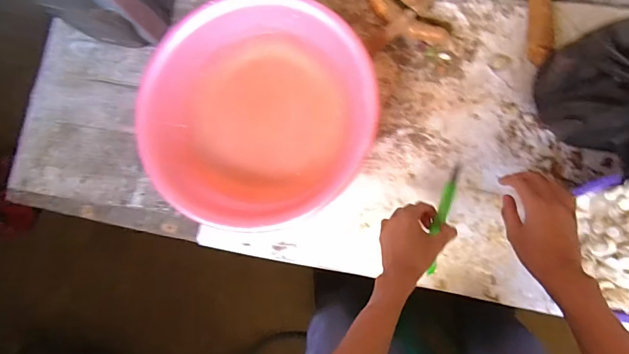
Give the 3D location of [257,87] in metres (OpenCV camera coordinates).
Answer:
(-0.113, -0.178, 0.793)

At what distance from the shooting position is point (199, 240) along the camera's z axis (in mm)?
799

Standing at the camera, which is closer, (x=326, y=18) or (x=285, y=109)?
(x=326, y=18)

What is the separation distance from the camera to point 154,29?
32.30 inches

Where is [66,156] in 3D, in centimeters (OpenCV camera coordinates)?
(-53.6, -4.5, 88.8)

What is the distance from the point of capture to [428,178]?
0.724 m

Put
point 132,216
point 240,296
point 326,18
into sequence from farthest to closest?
point 240,296
point 132,216
point 326,18

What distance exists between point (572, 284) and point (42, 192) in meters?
0.991

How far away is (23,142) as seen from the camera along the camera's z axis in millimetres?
930

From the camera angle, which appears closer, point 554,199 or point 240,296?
point 554,199

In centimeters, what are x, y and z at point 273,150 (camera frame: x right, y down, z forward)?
(-8.0, -5.2, 78.8)

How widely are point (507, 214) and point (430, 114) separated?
0.895 ft

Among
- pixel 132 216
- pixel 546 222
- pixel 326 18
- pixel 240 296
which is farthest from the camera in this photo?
pixel 240 296

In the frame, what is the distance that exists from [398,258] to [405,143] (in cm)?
26.8

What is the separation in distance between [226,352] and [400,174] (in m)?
0.952

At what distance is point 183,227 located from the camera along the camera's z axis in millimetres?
805

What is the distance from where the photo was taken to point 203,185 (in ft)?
2.434

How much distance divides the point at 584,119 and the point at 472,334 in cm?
46.4

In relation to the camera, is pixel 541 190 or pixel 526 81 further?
pixel 526 81

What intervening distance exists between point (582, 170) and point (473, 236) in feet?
0.707

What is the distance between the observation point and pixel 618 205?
2.000ft

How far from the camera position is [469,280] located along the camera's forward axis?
2.286 ft

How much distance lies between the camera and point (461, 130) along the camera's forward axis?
726 mm
